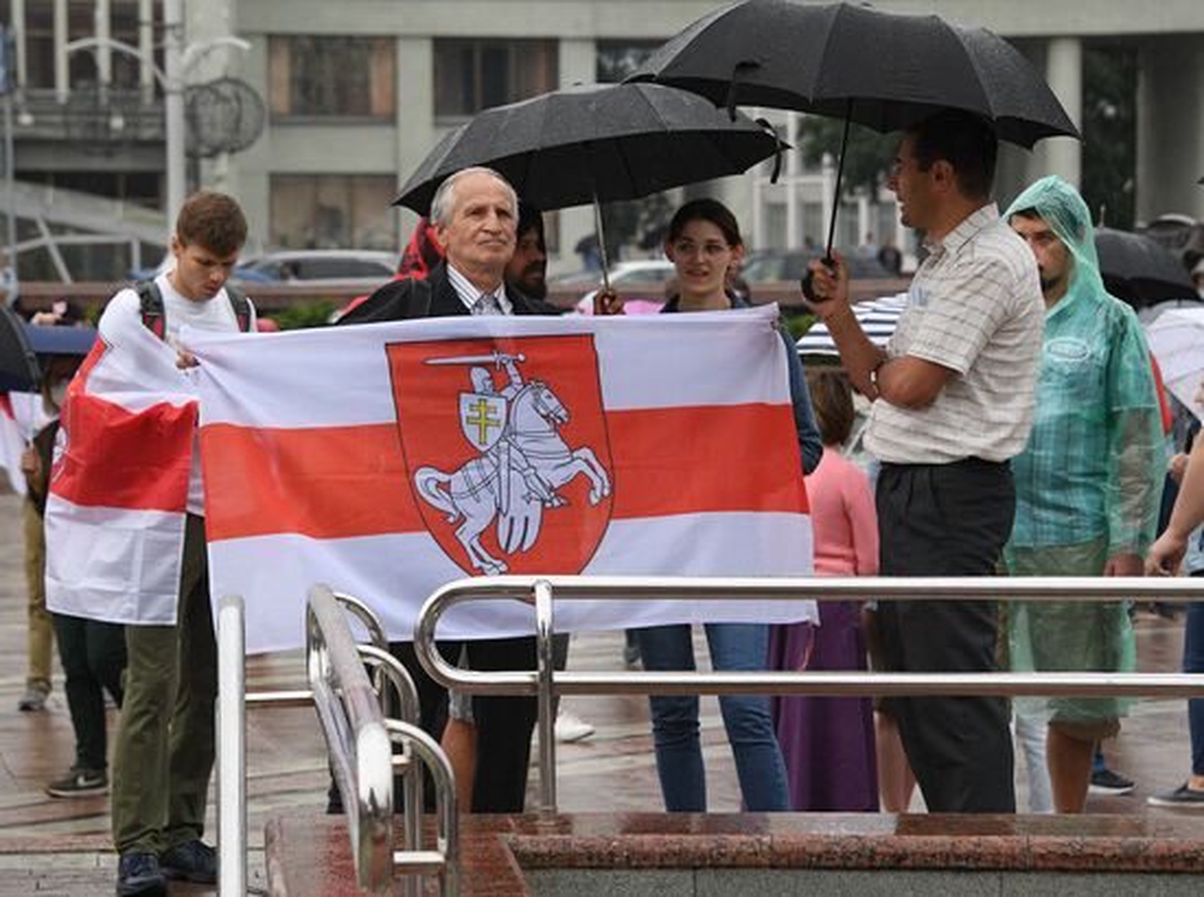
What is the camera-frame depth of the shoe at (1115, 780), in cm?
1582.8
